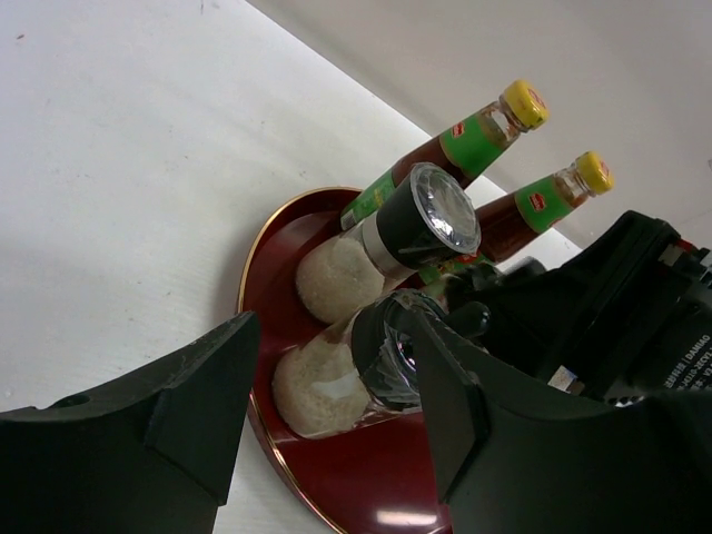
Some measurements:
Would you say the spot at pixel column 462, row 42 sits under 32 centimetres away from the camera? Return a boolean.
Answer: False
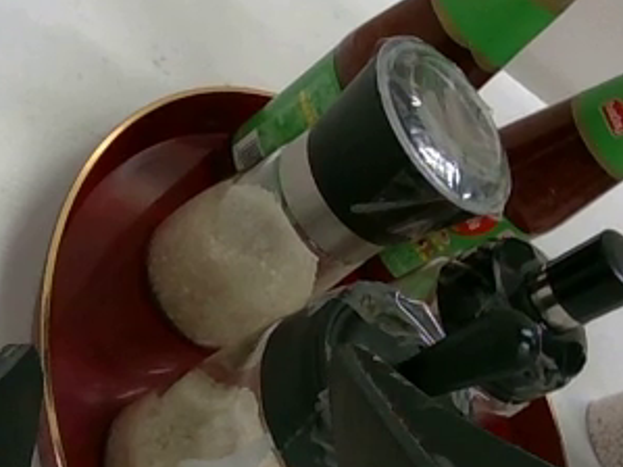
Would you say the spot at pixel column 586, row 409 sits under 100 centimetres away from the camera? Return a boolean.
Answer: True
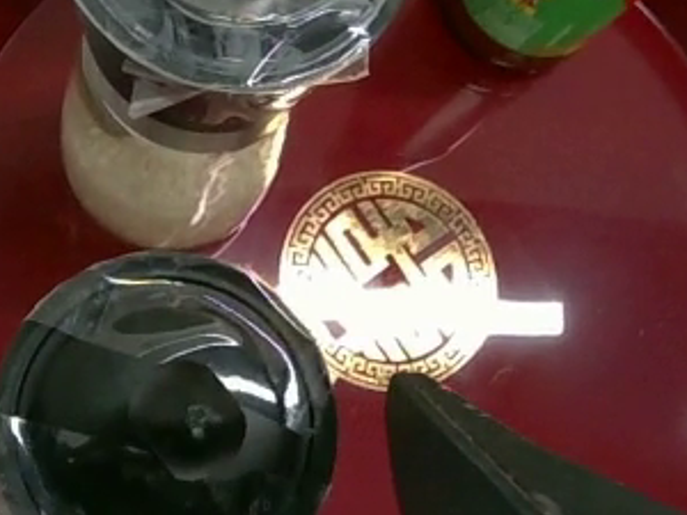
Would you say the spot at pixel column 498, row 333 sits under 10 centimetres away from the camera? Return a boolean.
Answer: False
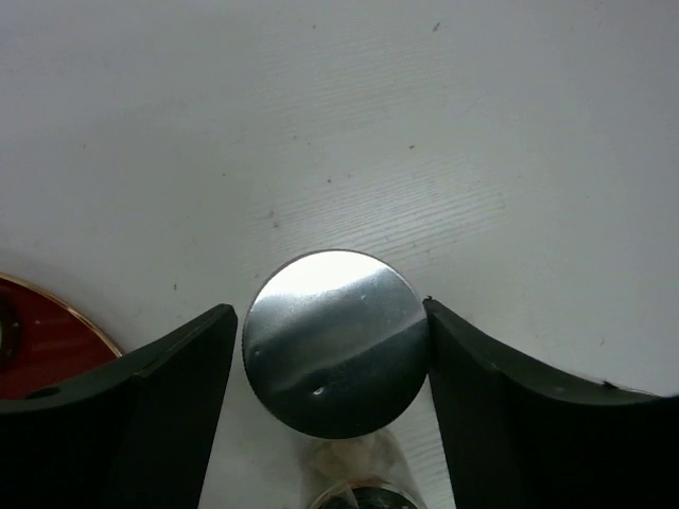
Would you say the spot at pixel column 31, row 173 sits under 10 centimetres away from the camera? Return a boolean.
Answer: False
